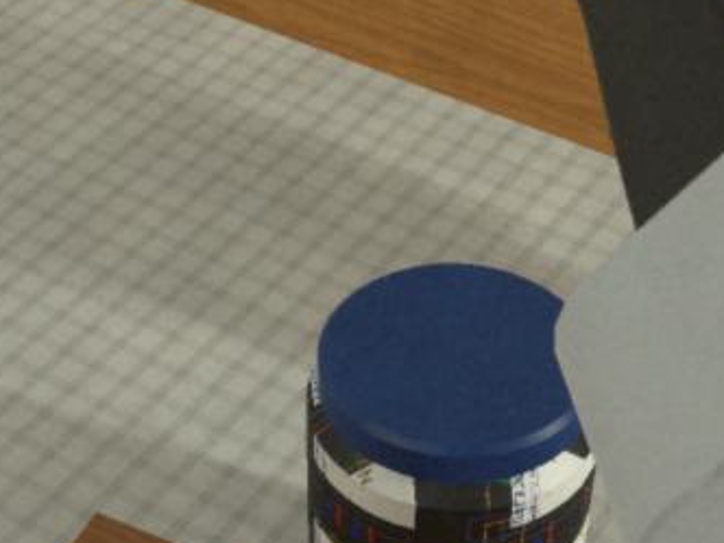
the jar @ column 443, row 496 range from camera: 19.4 inches
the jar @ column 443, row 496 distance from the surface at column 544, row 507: 1.2 inches
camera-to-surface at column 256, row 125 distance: 32.3 inches
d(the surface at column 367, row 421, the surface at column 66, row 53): 16.9 inches
